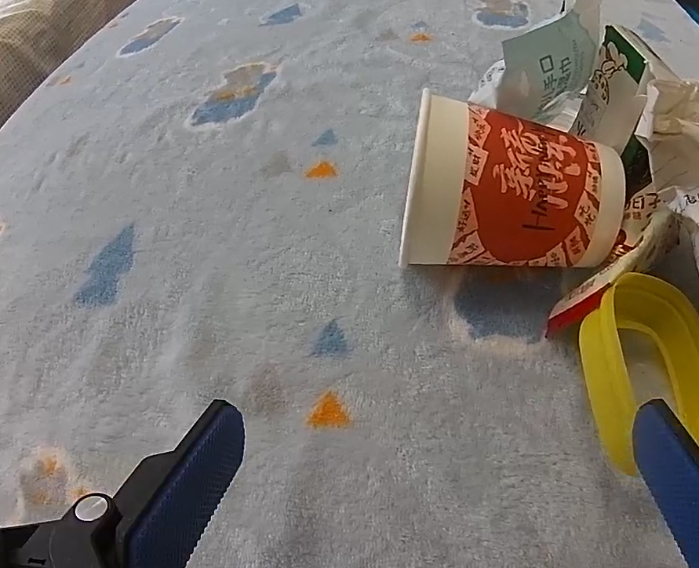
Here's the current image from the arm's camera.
**Which object, the point at (393,481) or the point at (655,45), has more distance to the camera?**
The point at (655,45).

**Find the real distance, not the image one, between the point at (236,302) and the point at (325,505). Answer in centimetres.**
~9.4 cm.

**What's the depth to the point at (236,302) (centimetres)?**
~20.6 cm.

**what's the real distance the point at (482,23) to the point at (187,518)
Answer in centimetres.**
~40.4 cm.

**Who's farther from the camera here, the point at (187,518) or the point at (482,23)?**
The point at (482,23).

